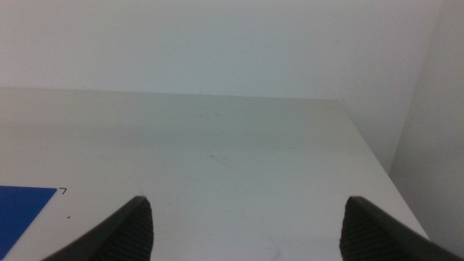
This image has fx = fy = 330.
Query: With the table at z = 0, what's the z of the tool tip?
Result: 16cm
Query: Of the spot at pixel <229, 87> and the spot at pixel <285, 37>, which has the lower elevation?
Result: the spot at pixel <229, 87>
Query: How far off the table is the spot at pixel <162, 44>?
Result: 10cm
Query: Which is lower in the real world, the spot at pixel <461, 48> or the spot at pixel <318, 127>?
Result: the spot at pixel <318, 127>
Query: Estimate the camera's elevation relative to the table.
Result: 25cm
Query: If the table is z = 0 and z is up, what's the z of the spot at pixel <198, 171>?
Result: 0cm
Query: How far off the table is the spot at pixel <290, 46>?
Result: 11cm
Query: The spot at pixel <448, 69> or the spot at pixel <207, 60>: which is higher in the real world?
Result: the spot at pixel <448, 69>
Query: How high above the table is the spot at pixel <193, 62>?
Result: 7cm
